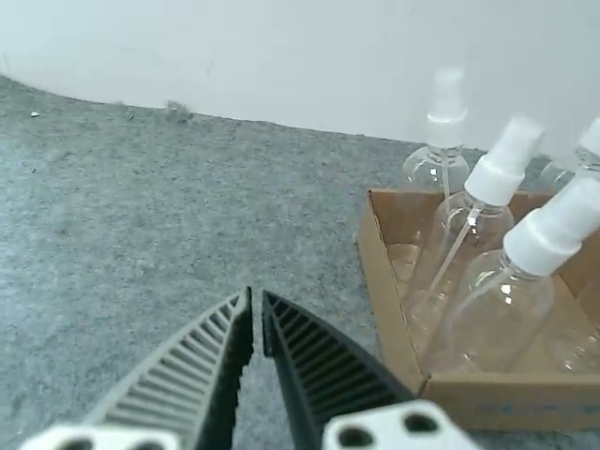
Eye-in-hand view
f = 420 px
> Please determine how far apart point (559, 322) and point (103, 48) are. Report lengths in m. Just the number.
0.487
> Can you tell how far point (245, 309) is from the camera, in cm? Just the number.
11.7
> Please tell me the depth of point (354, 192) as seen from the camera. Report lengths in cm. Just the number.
38.6
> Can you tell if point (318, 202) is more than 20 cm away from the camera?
yes
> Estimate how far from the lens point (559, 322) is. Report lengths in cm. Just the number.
28.8
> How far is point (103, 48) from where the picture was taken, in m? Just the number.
0.450
